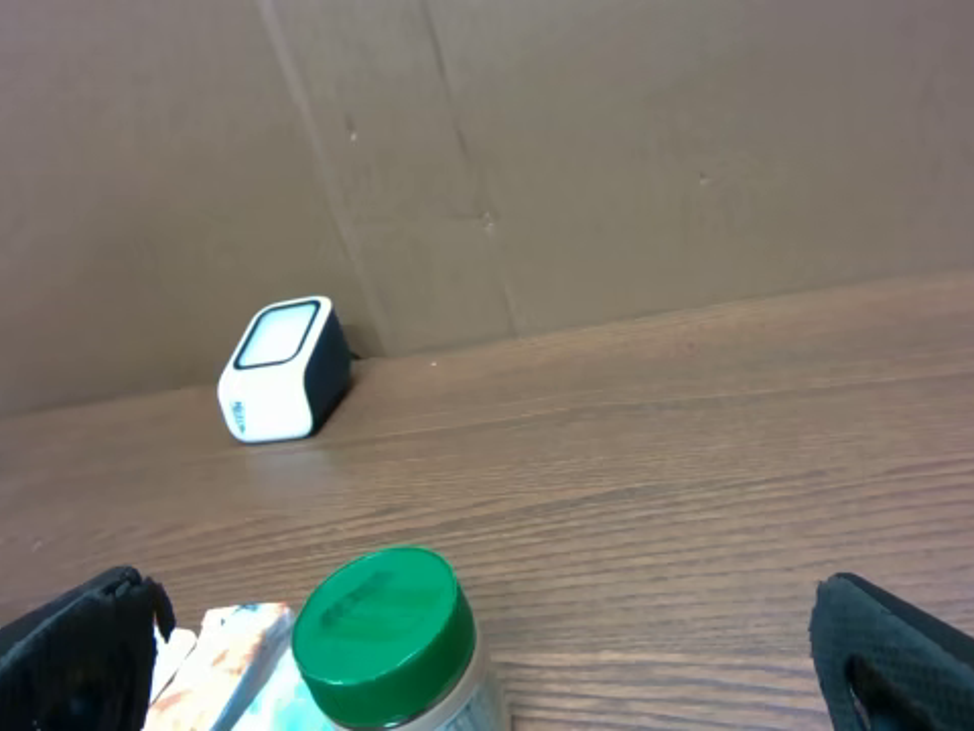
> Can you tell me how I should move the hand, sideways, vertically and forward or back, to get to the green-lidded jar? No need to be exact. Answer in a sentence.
Relative to the jaws and in their own frame, the green-lidded jar is 4 cm to the left, 11 cm down and 9 cm forward.
